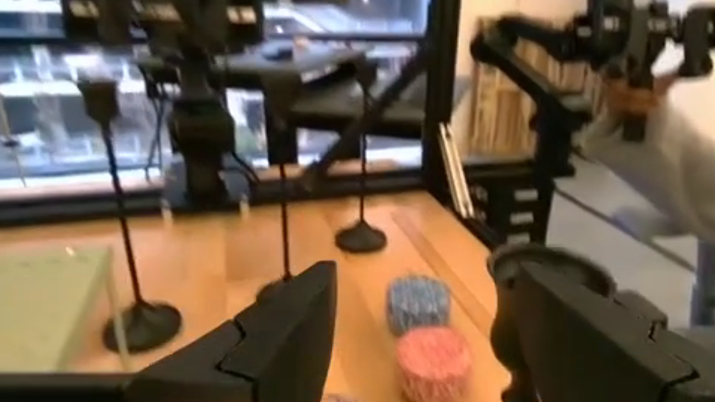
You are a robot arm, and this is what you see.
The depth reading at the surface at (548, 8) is 3418 millimeters.
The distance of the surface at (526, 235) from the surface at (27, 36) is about 3340 millimeters.
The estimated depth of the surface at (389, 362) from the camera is 435 millimeters.
